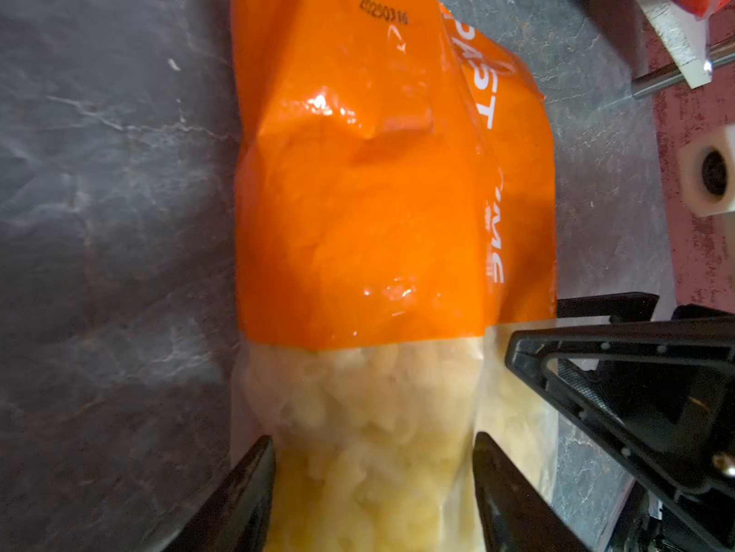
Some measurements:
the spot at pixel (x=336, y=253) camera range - 8 centimeters
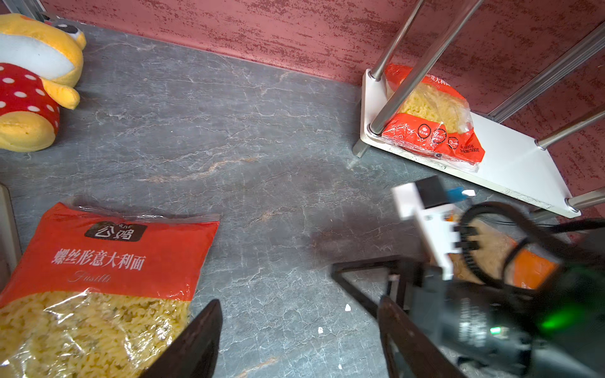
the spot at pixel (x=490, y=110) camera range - 70 centimeters
